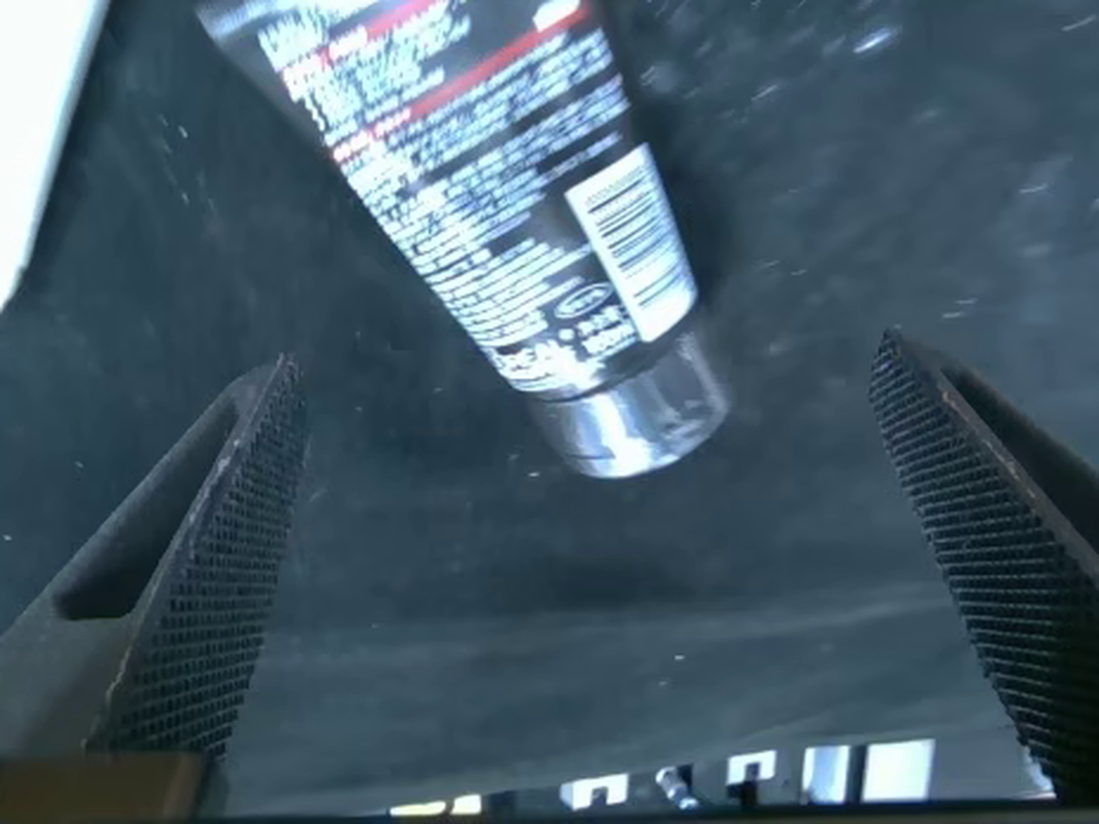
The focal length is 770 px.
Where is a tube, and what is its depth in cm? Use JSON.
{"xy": [439, 69], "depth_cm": 14.8}
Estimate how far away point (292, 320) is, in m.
0.190
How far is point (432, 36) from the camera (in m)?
0.146
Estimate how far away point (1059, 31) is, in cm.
18.7
